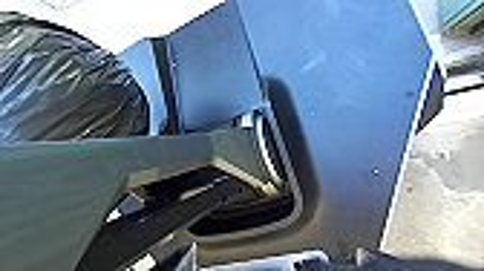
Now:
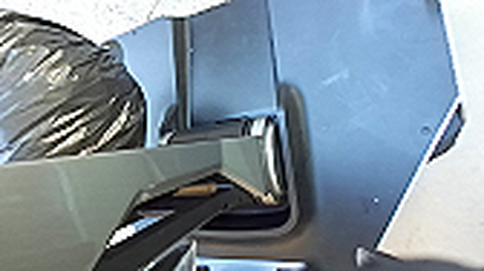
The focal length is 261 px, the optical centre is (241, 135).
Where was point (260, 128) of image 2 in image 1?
[249, 120]
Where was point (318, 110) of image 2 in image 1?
[303, 97]
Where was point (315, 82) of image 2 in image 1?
[295, 70]
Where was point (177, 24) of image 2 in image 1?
[157, 44]
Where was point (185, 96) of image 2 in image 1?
[175, 108]
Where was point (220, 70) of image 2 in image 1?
[204, 78]
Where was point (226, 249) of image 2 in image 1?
[238, 250]
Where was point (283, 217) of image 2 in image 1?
[289, 207]
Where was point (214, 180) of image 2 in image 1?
[210, 173]
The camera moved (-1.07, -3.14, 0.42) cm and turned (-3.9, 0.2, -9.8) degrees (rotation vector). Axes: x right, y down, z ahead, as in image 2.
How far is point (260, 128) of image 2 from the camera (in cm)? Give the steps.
Same point in image 1: (249, 120)
Lens distortion: small
Corrected for the turn = (249, 120) rotated by (3.9, -0.2, 9.8) degrees = (252, 104)
Shift in y = 104 − 128 = -24 px
Pixels from centre = 104 − 135 = -31 px
Depth = (focal length × move down − pixels from centre × move ahead) ÷ shift = (261 × (-3.14) − (-31) × 0.42) ÷ (-24) = (-819.54 − (-13.02)) ÷ (-24) = -806.52 ÷ (-24) = 33.6 cm
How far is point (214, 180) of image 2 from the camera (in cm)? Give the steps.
Same point in image 1: (210, 173)
Lens distortion: small
Corrected for the turn = (210, 173) rotated by (3.9, -0.2, 9.8) degrees = (205, 149)
Shift in y = 149 − 180 = -31 px
Pixels from centre = 149 − 135 = 14 px
Depth = (focal length × move down − pixels from centre × move ahead) ÷ shift = (261 × (-3.14) − 14 × 0.42) ÷ (-31) = (-819.54 − 5.88) ÷ (-31) = -825.42 ÷ (-31) = 26.6 cm
